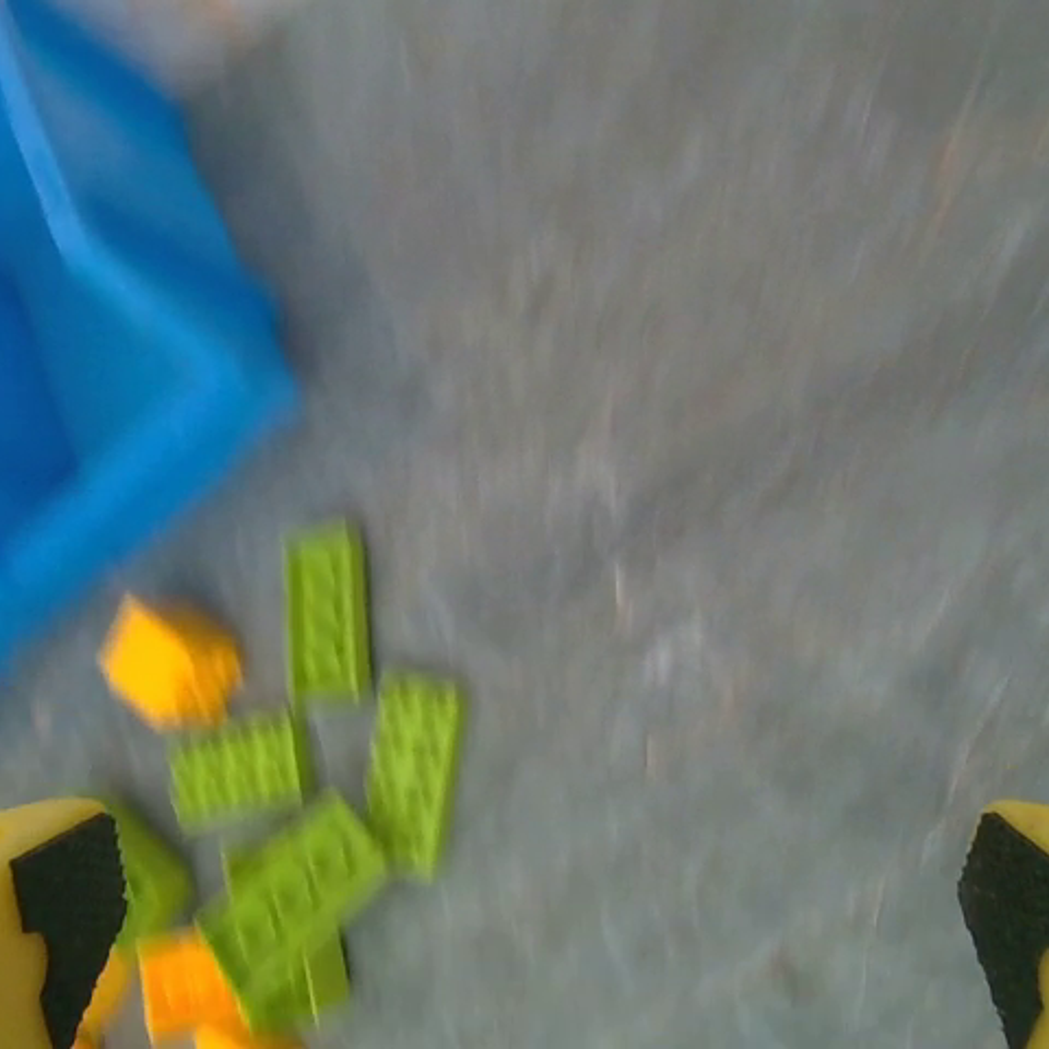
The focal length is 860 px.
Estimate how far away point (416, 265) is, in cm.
35.1
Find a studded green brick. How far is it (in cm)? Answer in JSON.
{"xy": [250, 765], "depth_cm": 33.4}
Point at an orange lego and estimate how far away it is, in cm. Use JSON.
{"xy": [167, 661], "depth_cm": 33.2}
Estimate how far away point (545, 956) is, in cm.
28.1
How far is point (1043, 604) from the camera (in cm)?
23.8
